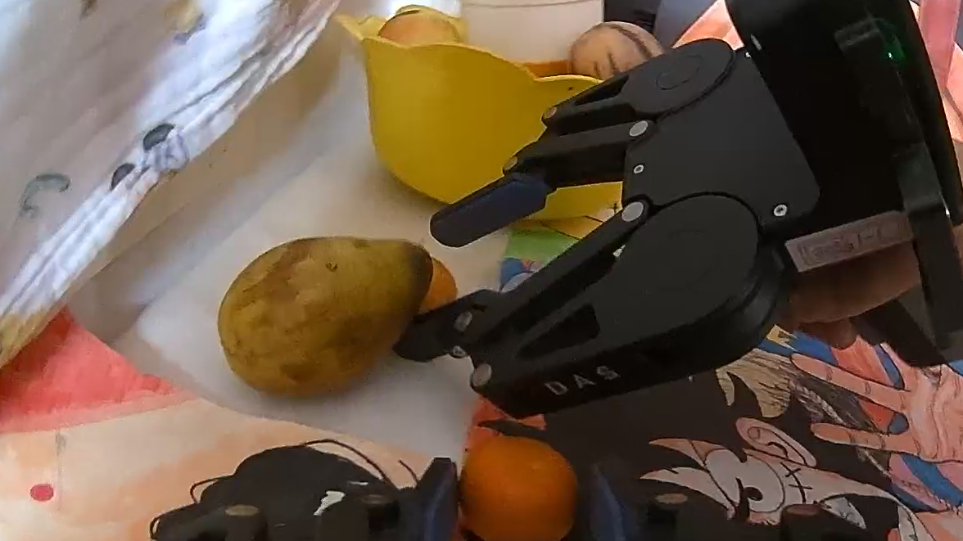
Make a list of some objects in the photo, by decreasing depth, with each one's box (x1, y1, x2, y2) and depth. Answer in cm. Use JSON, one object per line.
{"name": "yellow bowl", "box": [337, 16, 620, 220], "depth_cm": 28.7}
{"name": "brown striped fruit", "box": [569, 21, 663, 79], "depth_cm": 26.8}
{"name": "orange fruit", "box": [418, 258, 458, 314], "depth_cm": 21.6}

